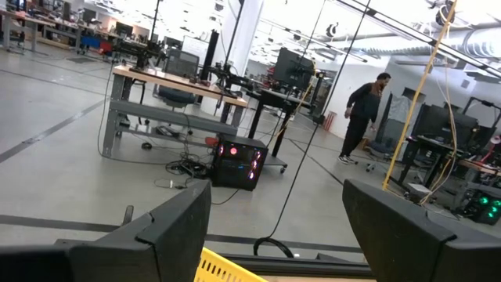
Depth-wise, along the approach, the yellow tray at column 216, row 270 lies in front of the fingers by 5.6 inches.
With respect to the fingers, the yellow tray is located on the left.
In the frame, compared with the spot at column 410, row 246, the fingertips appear higher.
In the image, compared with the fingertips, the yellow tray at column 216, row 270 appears lower.
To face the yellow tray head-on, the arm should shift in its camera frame down.
